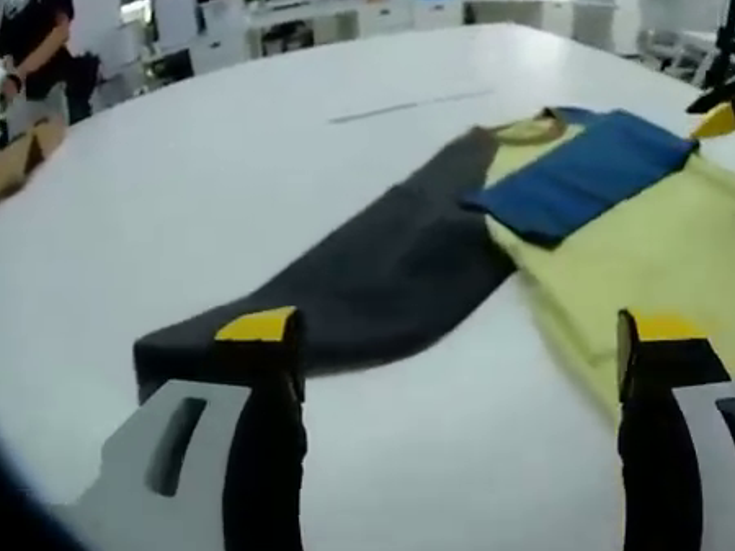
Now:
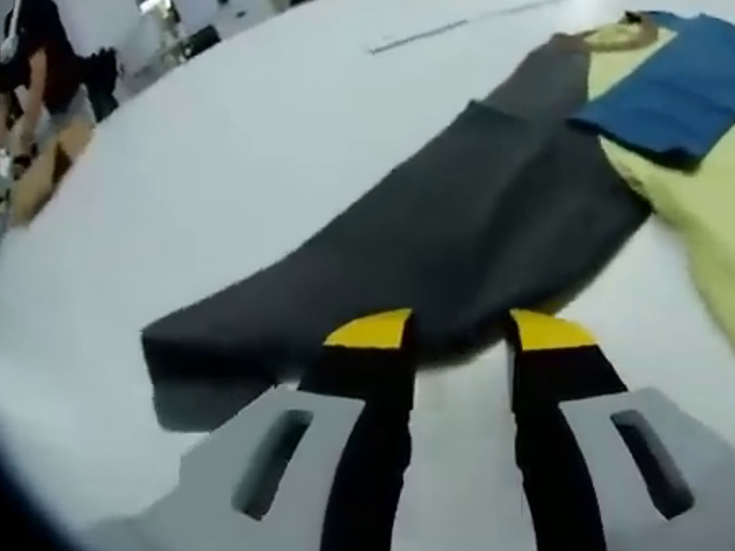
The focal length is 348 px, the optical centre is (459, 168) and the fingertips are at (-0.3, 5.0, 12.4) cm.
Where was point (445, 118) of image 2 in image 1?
[372, 194]
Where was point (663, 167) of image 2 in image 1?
[530, 243]
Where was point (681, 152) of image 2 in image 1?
[540, 235]
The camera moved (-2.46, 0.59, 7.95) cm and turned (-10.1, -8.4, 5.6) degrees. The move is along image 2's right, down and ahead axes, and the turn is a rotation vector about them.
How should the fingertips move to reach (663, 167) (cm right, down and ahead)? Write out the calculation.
Match in image 1: (530, 243)
Lens distortion: too large to triangulate
Depth ≈ 17.4 cm
Right of the camera ≈ 11.7 cm
Down from the camera ≈ -0.1 cm
Offset = (right, down, depth) - fingertips = (11.7, -0.1, 17.4) - (-0.3, 5.0, 12.4) = (12.0, -5.1, 5.0) cm
Would the fingertips close on that exact spot? no
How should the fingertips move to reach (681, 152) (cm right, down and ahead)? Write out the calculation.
Match in image 1: (540, 235)
Lens distortion: too large to triangulate
Depth ≈ 17.4 cm
Right of the camera ≈ 13.1 cm
Down from the camera ≈ -0.9 cm
Offset = (right, down, depth) - fingertips = (13.1, -0.9, 17.4) - (-0.3, 5.0, 12.4) = (13.4, -5.9, 5.0) cm
Would the fingertips close on that exact spot? no
